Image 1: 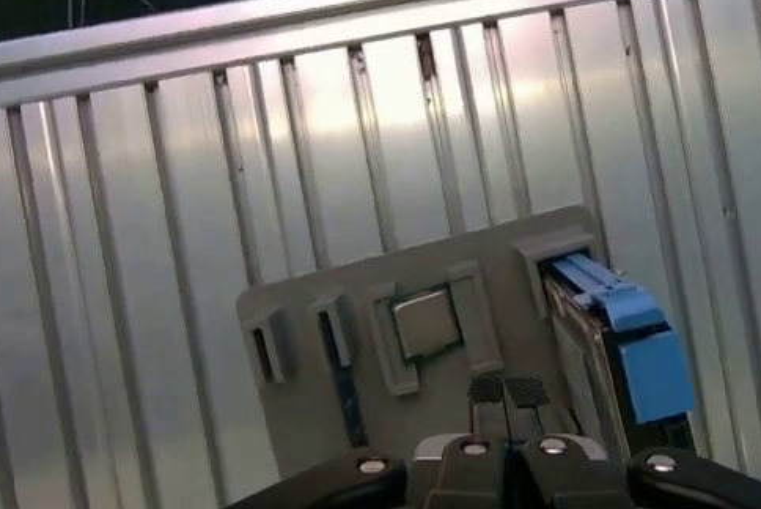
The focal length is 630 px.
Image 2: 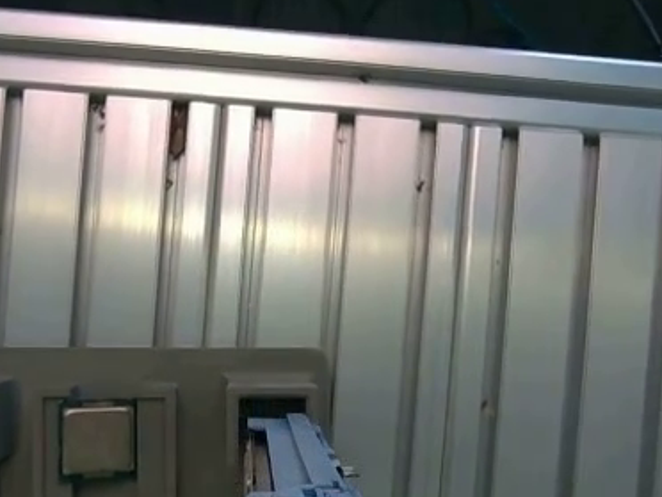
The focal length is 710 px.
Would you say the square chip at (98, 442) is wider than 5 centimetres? No
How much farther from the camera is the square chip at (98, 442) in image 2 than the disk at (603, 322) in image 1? 11.0 centimetres
